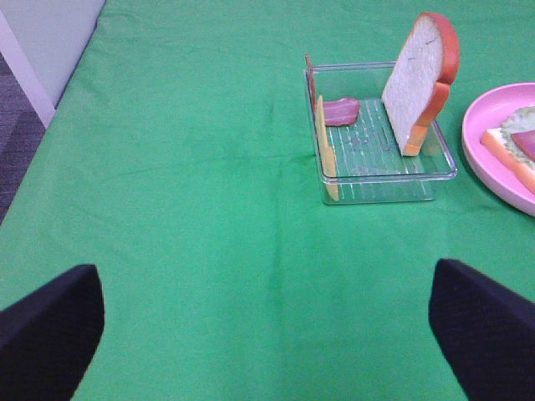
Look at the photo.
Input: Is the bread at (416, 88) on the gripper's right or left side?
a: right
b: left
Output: a
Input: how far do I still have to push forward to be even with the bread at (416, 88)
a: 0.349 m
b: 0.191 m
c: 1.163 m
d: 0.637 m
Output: a
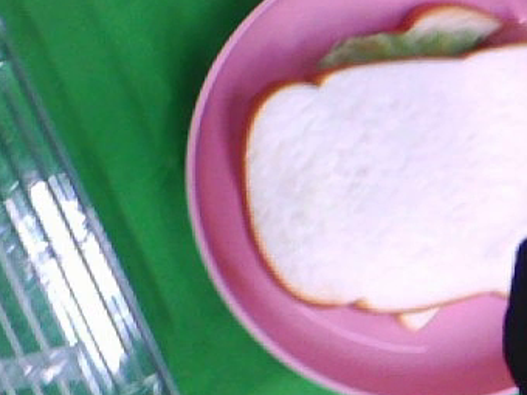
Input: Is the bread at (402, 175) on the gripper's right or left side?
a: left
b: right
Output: b
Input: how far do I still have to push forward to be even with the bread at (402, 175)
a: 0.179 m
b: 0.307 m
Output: a
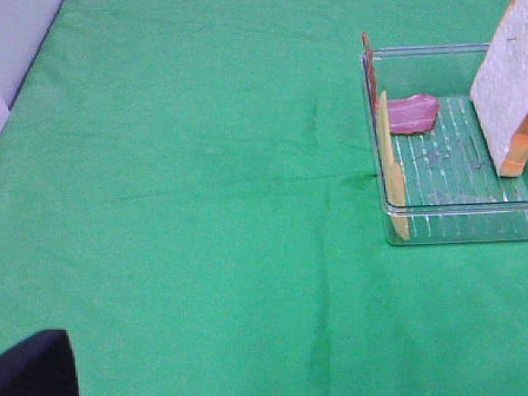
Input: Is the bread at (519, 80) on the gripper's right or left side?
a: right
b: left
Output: a
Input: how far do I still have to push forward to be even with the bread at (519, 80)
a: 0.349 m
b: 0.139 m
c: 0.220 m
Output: a
